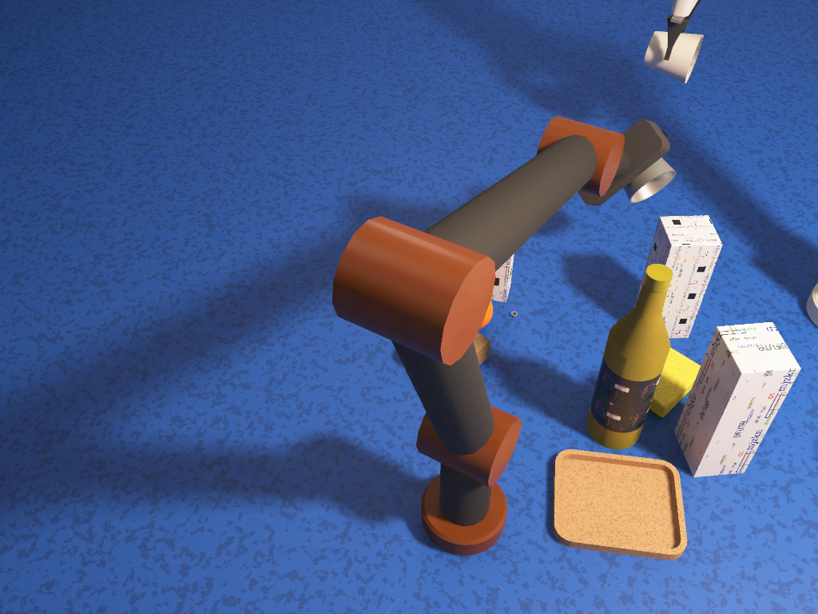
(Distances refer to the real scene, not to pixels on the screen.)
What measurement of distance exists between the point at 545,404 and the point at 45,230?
0.978m

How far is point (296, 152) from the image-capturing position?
1592 mm

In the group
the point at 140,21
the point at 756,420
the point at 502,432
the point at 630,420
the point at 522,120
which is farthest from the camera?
the point at 140,21

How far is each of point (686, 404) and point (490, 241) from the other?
549mm

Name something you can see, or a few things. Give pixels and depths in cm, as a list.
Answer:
- box (688, 265): 109.3 cm

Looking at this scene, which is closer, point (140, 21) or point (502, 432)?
point (502, 432)

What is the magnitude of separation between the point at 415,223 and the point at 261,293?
1.061 ft

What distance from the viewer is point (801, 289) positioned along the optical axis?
50.31 inches

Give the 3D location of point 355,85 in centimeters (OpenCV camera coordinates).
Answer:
(-12.8, -52.4, 178.7)

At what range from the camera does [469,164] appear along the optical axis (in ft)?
5.093

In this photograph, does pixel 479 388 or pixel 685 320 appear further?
pixel 685 320

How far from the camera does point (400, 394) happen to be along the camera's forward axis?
3.706 feet

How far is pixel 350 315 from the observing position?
54.9 centimetres

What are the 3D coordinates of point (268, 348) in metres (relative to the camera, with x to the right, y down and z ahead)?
(-0.223, 0.066, 1.199)

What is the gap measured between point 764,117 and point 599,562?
117.0 centimetres

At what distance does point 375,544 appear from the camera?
3.148ft

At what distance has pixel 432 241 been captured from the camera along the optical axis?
0.537 m

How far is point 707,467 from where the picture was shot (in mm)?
1006
